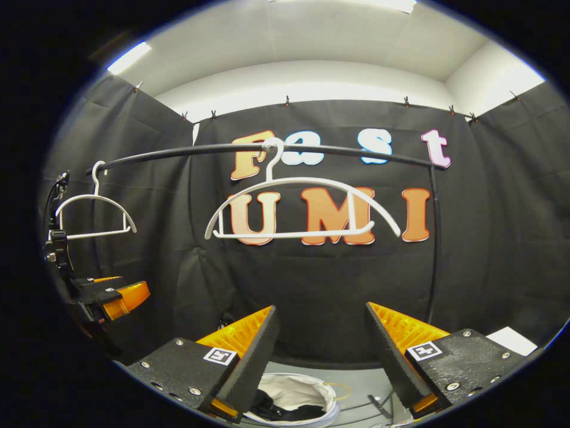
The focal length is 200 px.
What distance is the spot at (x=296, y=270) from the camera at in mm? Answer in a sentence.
The camera sees the spot at (x=296, y=270) at a depth of 979 millimeters.
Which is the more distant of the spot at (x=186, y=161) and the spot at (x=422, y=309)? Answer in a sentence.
Between the spot at (x=186, y=161) and the spot at (x=422, y=309), the more distant from the lens is the spot at (x=186, y=161).
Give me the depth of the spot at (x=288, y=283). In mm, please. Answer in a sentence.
The spot at (x=288, y=283) appears at a camera distance of 989 millimeters.
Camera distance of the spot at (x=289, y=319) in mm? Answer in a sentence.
The camera is separated from the spot at (x=289, y=319) by 974 millimeters.
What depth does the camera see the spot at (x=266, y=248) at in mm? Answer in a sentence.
Looking through the camera, the spot at (x=266, y=248) is about 1046 millimeters away.
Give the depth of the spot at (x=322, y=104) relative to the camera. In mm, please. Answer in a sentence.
The depth at the spot at (x=322, y=104) is 1013 millimeters.
